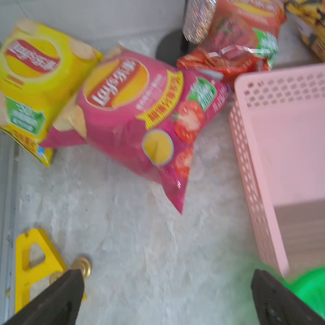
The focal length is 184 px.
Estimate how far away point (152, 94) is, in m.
0.23
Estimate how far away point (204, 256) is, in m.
0.27
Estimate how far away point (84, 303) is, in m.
0.26
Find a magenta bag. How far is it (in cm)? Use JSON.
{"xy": [140, 119], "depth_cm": 22.0}
